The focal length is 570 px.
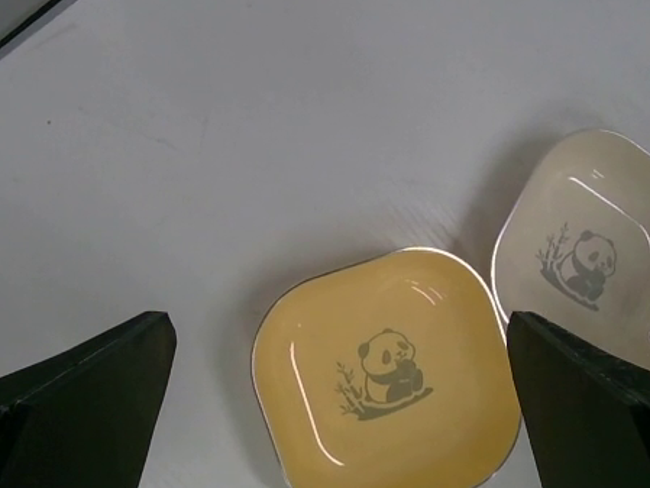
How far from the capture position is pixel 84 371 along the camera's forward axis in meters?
0.11

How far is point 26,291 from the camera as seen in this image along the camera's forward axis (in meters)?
0.31

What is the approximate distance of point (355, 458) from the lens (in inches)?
12.75

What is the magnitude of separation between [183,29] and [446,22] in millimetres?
161

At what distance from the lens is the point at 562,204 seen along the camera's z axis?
1.187ft

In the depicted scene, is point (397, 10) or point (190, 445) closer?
point (190, 445)

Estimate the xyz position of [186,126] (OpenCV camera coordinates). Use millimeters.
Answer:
(-79, -67, 330)

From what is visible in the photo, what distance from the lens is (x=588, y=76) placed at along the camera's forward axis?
371mm

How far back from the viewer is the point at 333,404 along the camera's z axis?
325mm

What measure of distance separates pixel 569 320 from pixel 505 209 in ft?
0.27

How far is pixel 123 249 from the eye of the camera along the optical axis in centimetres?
32.0

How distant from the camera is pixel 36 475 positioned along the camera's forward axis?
90 millimetres

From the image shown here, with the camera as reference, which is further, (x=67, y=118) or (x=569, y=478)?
(x=67, y=118)

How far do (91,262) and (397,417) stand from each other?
0.19 metres

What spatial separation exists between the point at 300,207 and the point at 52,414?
9.77 inches

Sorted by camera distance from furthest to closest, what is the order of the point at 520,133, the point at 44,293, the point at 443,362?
the point at 520,133 → the point at 443,362 → the point at 44,293

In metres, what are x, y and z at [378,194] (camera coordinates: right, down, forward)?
(0.033, -0.030, 0.344)

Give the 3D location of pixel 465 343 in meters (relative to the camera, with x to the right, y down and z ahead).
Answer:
(0.085, 0.060, 0.336)

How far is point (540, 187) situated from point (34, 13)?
0.32 meters

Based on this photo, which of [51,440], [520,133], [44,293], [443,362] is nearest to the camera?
[51,440]

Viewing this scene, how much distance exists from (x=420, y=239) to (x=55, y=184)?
0.21 meters

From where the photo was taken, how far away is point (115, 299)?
0.32 m

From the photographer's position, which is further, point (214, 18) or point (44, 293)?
point (214, 18)
